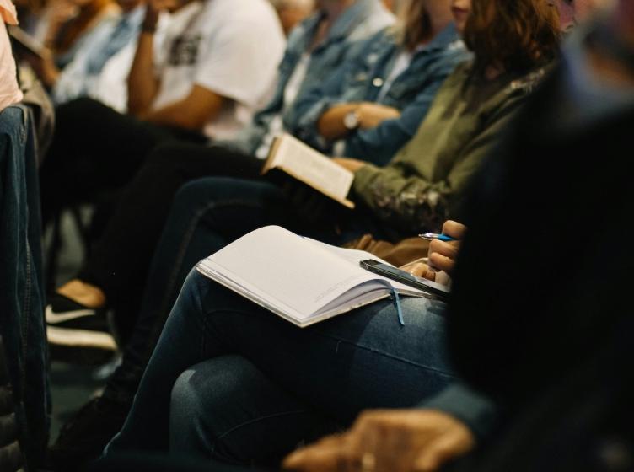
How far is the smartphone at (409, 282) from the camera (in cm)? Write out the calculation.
Edges: (360, 261), (448, 296)
True size across the line of sight ≈ 13.0 cm
Apparent size = √((448 - 360)² + (296 - 261)²) = 95 px
Focal length ≈ 2140 px
Distance from the camera = focal length · true size / apparent size = 2140 · 13.0 / 95 = 292.8 cm
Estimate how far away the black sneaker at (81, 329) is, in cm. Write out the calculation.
Edges: (69, 298), (70, 363)
True size across the line of sight ≈ 11.4 cm
Apparent size = √((70 - 69)² + (363 - 298)²) = 65 px
Distance from the camera = focal length · true size / apparent size = 2140 · 11.4 / 65 = 375.3 cm
